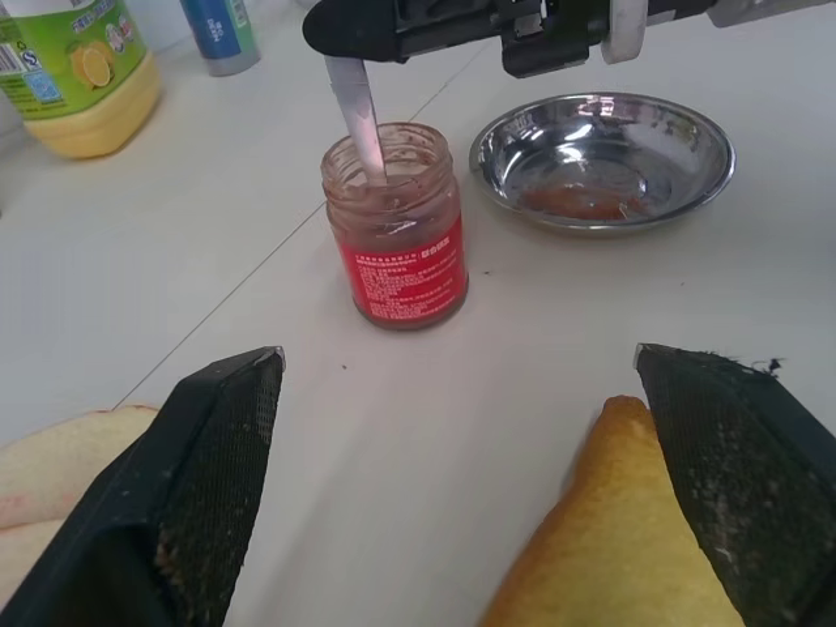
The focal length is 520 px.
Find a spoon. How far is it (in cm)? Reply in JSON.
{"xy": [355, 106], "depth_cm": 18.3}
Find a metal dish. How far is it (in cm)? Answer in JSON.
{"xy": [712, 136], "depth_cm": 28.5}
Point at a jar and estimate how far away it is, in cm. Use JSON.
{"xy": [396, 222], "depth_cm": 20.3}
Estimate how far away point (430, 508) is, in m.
0.195
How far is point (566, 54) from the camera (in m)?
0.159
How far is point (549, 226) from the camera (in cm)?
28.1
